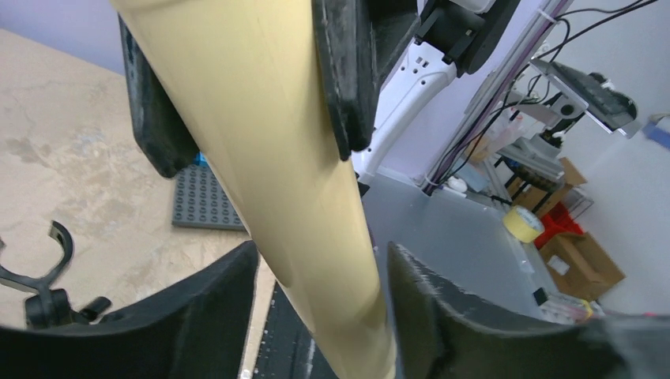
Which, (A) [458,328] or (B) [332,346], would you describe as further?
(B) [332,346]

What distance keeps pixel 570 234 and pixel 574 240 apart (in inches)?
2.15

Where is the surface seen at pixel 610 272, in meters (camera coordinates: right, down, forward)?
(1.617, 0.476, 2.008)

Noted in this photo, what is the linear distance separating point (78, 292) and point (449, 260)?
1.898 feet

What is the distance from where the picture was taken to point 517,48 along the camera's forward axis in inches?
24.36

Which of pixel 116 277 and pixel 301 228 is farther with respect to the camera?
pixel 116 277

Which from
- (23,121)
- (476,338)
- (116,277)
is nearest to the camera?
(476,338)

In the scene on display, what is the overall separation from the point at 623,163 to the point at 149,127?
2.895 m

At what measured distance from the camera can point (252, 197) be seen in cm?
7.4

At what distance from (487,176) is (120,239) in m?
0.935

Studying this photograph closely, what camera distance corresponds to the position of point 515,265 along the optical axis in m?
0.734

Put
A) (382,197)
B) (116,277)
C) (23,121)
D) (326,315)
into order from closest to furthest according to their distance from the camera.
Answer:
(326,315)
(116,277)
(23,121)
(382,197)

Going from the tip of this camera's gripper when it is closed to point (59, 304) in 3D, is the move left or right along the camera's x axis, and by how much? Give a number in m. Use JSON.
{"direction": "left", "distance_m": 0.150}

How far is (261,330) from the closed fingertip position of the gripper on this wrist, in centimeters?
32.1

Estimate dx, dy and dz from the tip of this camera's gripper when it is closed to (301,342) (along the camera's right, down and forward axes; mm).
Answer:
(-40, 162, 273)

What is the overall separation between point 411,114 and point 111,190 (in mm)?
434

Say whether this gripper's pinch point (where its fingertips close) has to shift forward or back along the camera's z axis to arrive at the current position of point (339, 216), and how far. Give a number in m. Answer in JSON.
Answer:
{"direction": "back", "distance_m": 0.064}

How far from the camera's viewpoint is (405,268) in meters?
0.111

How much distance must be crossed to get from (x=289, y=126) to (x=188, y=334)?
50 mm

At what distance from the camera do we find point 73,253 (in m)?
0.396

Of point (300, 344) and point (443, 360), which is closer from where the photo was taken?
point (443, 360)

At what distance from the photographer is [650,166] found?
208.3 centimetres

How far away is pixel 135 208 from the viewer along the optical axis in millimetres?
475

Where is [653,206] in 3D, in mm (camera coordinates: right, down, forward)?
(1873, 84, 2010)

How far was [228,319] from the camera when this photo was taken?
101mm

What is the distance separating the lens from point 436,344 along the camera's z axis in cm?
7.8

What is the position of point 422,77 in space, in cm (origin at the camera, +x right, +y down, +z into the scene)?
(10.5, -14.7, 43.5)
